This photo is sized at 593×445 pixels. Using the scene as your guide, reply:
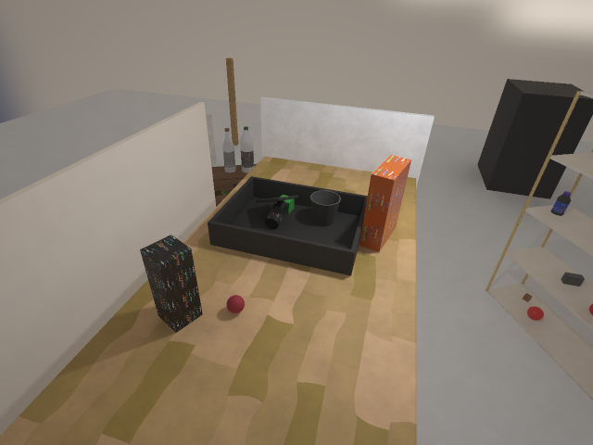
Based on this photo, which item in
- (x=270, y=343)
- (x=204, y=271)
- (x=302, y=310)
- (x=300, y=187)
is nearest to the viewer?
(x=270, y=343)

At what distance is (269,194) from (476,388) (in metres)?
1.34

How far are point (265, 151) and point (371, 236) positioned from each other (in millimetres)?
724

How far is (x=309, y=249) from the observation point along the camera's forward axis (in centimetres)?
87.8

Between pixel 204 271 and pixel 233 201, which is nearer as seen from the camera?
pixel 204 271

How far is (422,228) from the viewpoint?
2.70m

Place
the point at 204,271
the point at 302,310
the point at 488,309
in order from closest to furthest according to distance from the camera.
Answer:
1. the point at 302,310
2. the point at 204,271
3. the point at 488,309

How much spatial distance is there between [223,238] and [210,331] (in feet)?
0.94

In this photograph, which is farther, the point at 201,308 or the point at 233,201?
the point at 233,201

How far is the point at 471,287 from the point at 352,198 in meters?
1.49

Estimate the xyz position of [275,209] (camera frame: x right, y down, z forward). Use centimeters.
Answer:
(-6.3, -4.1, 104.4)

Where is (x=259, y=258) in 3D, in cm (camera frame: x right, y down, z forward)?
(-9.9, 9.6, 93.2)

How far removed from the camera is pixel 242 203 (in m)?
1.11

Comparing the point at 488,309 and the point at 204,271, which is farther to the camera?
the point at 488,309

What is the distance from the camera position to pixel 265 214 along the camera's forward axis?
3.636ft

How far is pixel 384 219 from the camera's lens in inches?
35.73

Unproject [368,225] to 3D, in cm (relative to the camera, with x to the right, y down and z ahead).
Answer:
(19.6, 0.9, 94.5)

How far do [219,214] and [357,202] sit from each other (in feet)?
1.41

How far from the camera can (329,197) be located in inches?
42.61

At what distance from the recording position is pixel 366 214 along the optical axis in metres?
0.93

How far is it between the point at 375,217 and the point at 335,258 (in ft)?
0.53

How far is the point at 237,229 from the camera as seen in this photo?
913 millimetres

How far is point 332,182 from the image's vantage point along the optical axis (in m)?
1.32
